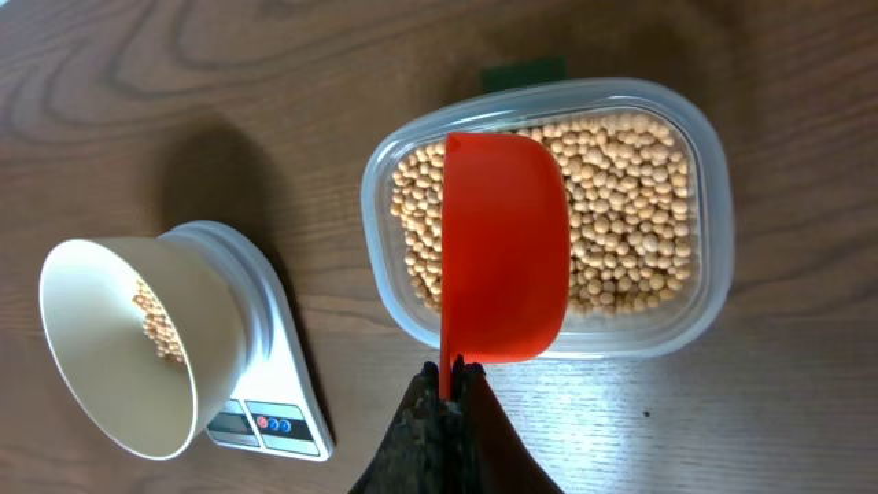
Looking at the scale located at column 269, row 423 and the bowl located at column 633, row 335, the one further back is the scale.
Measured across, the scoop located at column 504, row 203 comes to 2.9 cm.
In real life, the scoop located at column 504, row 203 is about 5.4 cm long.
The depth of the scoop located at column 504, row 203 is 9.9 cm.
